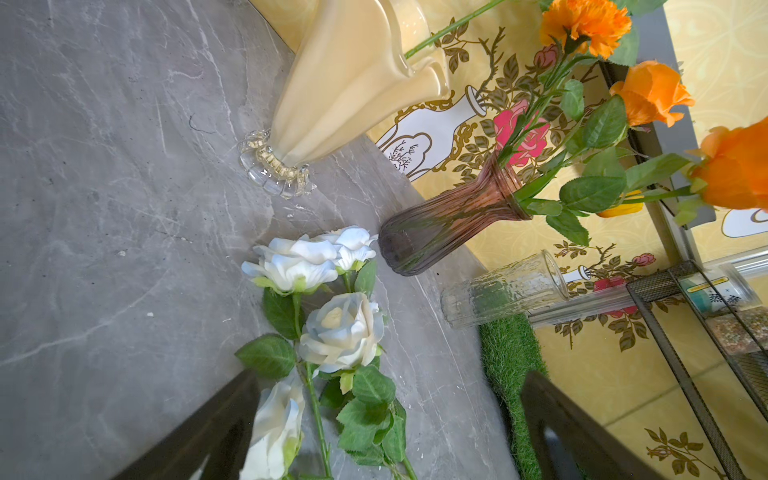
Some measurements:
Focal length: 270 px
Can you estimate how wide the pale blue-white rose seen at (x=342, y=334) actually is (cm)? Round it. 8 cm
Guess how far the green stem seen at (x=308, y=379) is from the lens. [cm] Round it. 27 cm
Report the point-to-point distance between the orange rose seen at (x=652, y=91) and the pale blue-white rose seen at (x=342, y=334). [cm] Round it. 40 cm
Which is the more faraway one, the orange rose seen at (x=652, y=91) or the pale blue-white rose seen at (x=342, y=334)? The orange rose
